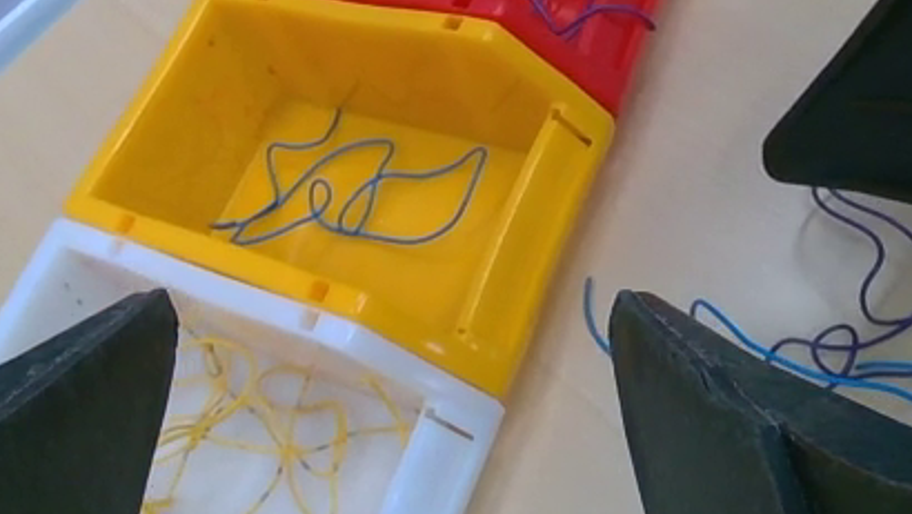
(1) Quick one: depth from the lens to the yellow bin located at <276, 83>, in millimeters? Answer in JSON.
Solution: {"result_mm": 415}
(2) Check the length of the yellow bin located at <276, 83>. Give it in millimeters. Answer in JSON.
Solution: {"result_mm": 179}
